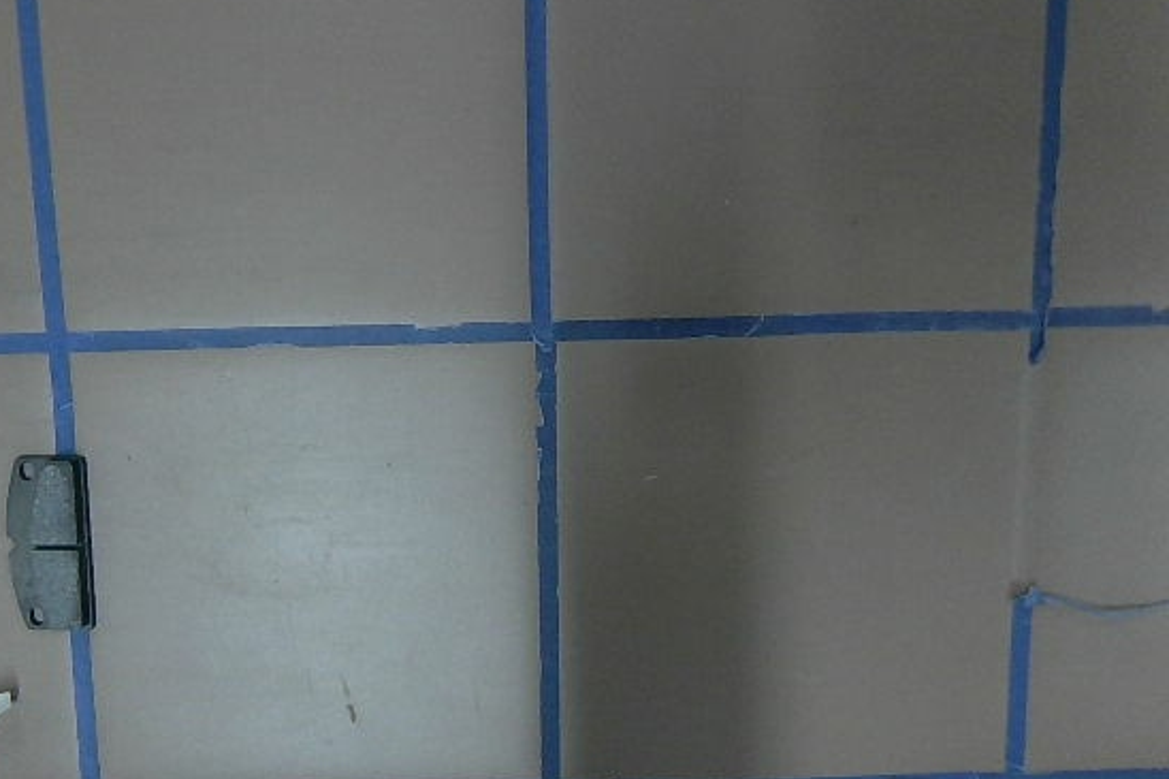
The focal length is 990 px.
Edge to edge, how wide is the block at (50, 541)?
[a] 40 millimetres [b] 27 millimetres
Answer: [a] 40 millimetres
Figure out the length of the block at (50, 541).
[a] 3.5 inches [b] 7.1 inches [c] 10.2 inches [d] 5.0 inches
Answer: [a] 3.5 inches
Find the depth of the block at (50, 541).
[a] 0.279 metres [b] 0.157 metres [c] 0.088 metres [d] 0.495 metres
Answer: [d] 0.495 metres
